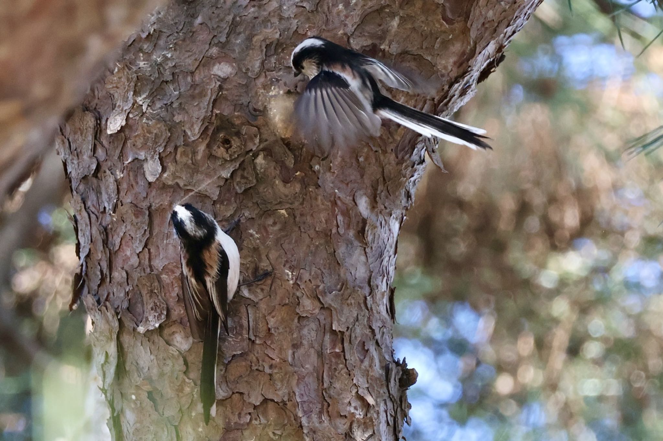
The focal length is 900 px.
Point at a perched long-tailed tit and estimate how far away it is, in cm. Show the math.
Location: (206, 285)
Edges: (202, 212), (208, 420)
Apparent size = sqrt((208 - 202)^2 + (420 - 212)^2) = 208 px
Physical size: about 13.0 cm
Depth = focal length * physical size / apparent size = 900 * 13.0 / 208 = 56.2 cm
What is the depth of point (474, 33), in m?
0.589
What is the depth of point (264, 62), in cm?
58.1
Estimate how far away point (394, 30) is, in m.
0.592
